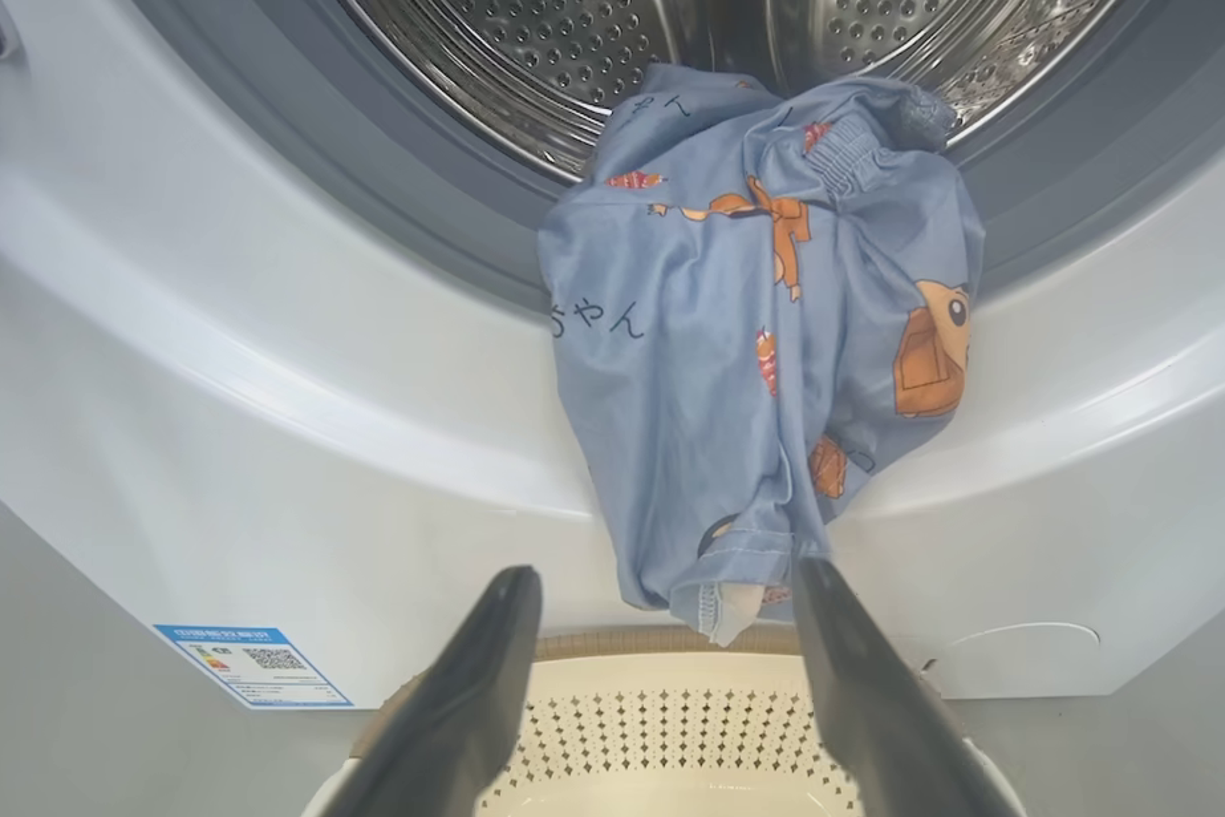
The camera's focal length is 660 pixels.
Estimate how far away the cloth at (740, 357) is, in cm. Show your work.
Physical size ~ 13.0 cm
Edges: (554, 345), (964, 372)
Size in the image = sqrt((964 - 554)**2 + (372 - 345)**2) = 411 px
Depth = focal length * physical size / size in the image = 660 * 13.0 / 411 = 20.9 cm
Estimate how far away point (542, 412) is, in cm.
25.9
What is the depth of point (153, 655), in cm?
40.0
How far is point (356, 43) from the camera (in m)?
0.21
